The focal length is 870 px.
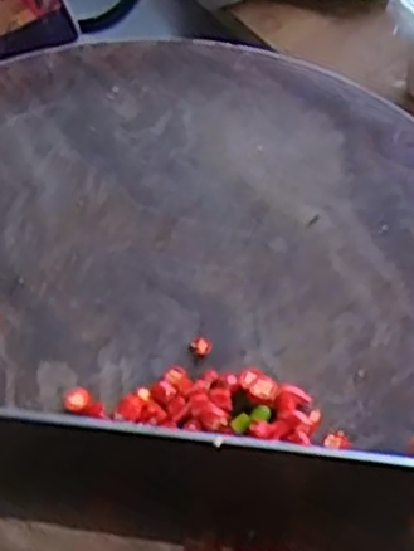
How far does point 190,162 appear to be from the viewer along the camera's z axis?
522 mm

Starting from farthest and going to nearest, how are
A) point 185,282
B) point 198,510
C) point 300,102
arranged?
point 300,102 > point 185,282 > point 198,510

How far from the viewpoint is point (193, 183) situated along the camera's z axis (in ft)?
1.685

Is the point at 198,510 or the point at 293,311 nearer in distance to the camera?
the point at 198,510

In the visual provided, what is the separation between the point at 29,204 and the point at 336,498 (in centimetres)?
26.1

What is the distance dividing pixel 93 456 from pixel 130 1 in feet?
2.007

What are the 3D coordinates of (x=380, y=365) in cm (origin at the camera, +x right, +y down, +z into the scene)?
(9.0, 4.6, 45.1)

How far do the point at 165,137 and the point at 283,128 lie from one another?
73mm

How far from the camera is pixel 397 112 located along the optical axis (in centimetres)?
53.0

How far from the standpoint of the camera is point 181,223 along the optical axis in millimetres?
502

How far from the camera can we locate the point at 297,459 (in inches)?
12.71

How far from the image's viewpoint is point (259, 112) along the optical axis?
0.540 meters

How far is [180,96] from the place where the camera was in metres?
0.544

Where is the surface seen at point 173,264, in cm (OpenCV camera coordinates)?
(-1.9, -0.6, 48.8)

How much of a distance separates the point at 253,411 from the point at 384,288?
0.341ft

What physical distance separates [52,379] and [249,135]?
191 millimetres

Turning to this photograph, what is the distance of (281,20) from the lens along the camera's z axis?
0.652 meters

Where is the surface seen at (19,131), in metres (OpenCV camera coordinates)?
(-0.116, -0.089, 0.534)

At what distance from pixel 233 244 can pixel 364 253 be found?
74 millimetres

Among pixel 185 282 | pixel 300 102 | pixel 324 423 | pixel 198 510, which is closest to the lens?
pixel 198 510

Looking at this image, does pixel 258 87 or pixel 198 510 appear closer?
pixel 198 510

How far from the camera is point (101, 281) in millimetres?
484
